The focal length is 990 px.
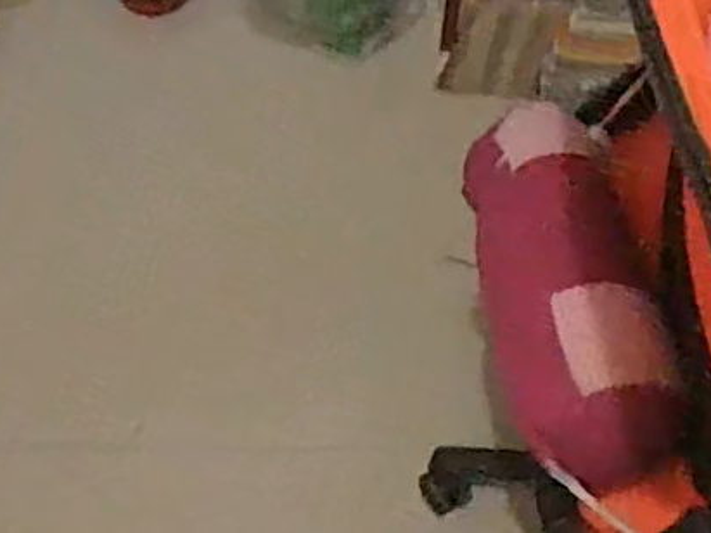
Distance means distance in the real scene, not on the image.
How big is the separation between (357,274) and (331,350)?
0.160 meters

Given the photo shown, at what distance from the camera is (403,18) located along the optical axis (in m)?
1.555

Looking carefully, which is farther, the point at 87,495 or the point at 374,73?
the point at 374,73

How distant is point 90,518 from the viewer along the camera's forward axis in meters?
1.227

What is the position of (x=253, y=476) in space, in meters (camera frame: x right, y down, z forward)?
(-0.143, 0.295, 1.401)

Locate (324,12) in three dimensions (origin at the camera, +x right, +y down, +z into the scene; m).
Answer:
(-0.047, -0.386, 1.515)

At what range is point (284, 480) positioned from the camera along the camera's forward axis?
55.24 inches

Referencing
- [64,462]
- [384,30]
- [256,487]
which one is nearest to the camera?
[64,462]

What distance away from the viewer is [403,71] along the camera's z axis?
1593 mm

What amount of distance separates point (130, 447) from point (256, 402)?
11.86 inches

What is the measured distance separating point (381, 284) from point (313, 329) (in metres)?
0.142

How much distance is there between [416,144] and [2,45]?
26.28 inches

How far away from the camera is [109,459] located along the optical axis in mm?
1265

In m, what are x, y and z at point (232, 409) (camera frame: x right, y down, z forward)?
(-0.189, 0.220, 1.537)

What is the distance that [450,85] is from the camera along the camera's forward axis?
1508mm

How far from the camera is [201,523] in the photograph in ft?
4.437

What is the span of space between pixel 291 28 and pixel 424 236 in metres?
0.400

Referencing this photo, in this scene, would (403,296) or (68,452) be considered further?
(403,296)

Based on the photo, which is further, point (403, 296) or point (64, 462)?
point (403, 296)

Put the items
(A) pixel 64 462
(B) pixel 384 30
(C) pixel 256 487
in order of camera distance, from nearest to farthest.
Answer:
(A) pixel 64 462 → (C) pixel 256 487 → (B) pixel 384 30

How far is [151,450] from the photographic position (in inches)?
51.52

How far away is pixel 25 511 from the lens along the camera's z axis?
117.8cm

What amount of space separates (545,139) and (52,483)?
2.554 ft
